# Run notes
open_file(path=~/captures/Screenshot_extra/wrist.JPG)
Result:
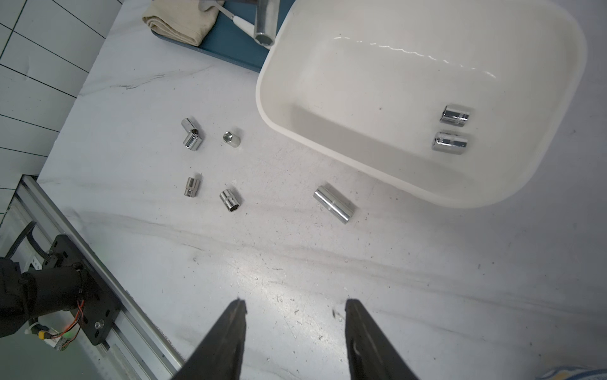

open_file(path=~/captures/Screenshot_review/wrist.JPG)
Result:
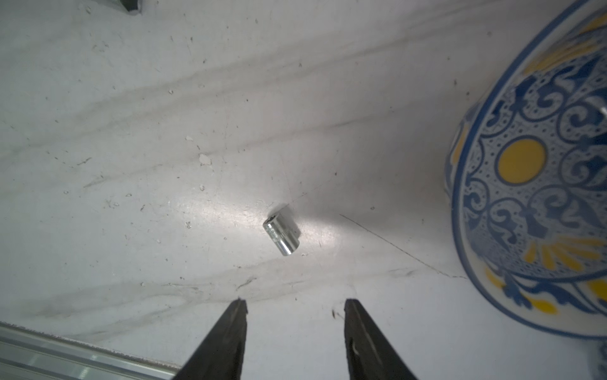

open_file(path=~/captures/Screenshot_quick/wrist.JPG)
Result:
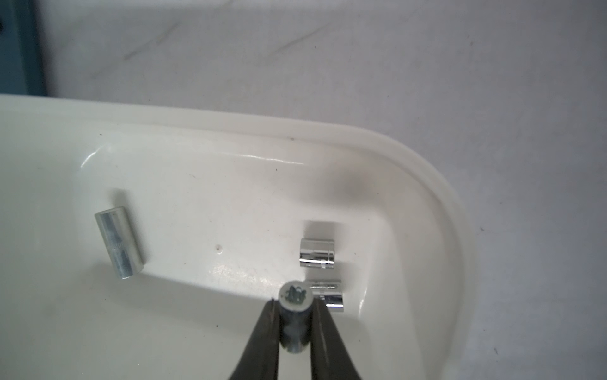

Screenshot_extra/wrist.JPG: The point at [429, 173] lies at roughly 0.22 m from the camera.
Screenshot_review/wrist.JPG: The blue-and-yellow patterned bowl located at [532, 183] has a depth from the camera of 0.12 m.
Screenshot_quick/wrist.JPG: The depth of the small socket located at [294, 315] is 0.08 m.
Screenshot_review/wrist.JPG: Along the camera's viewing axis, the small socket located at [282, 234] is 0.14 m out.
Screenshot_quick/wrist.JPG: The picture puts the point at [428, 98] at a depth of 0.12 m.
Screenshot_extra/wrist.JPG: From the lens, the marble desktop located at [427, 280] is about 0.21 m away.
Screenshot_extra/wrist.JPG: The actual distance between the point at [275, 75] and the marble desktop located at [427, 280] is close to 0.26 m.
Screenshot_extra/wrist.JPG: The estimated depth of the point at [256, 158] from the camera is 0.29 m.
